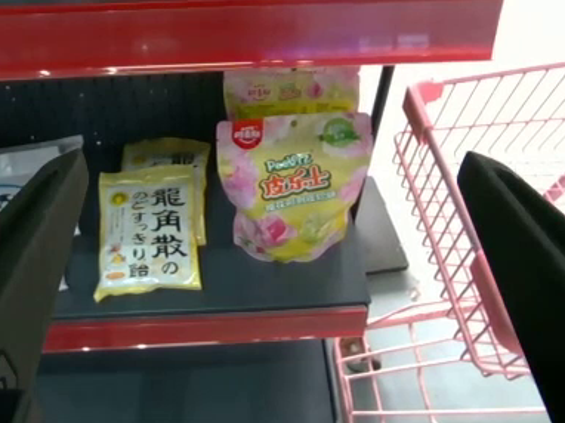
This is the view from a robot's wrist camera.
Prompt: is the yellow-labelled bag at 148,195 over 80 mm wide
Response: yes

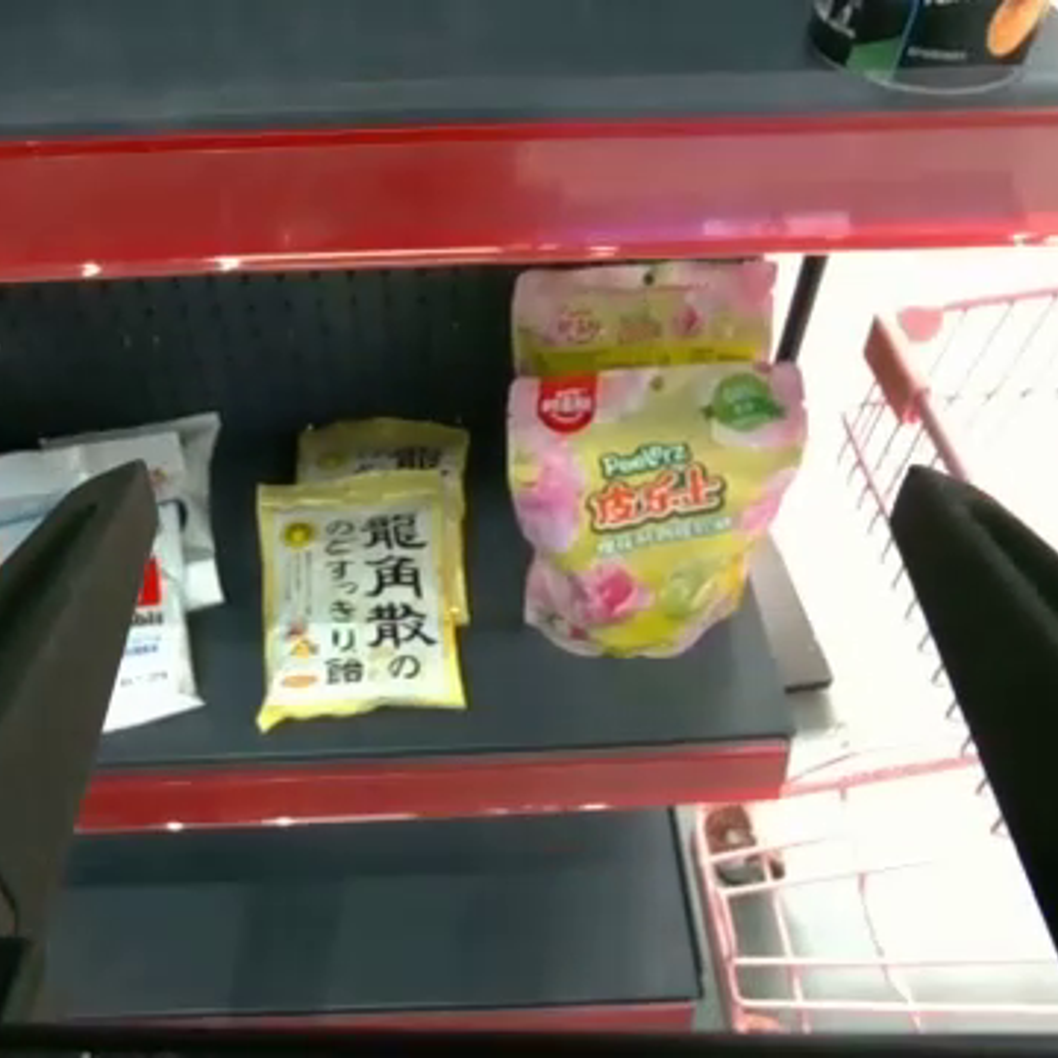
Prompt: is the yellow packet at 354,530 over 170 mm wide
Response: no

